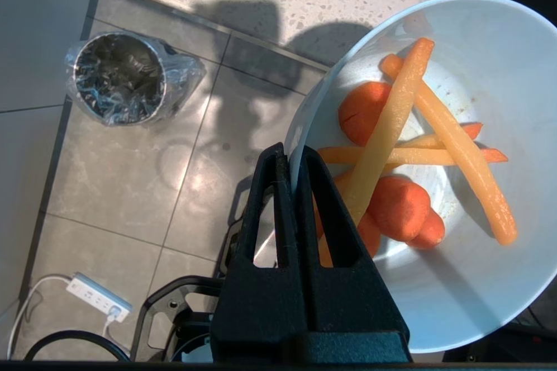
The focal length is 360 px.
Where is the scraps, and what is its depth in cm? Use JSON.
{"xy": [402, 153], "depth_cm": 15.2}
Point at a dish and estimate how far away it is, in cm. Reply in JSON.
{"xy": [531, 70], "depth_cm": 13.8}
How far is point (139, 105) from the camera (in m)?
0.794
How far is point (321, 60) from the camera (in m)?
0.264
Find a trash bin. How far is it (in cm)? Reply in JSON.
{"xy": [119, 78], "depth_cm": 80.1}
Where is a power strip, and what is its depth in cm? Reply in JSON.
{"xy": [98, 300], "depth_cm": 115.3}
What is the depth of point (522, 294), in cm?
14.5
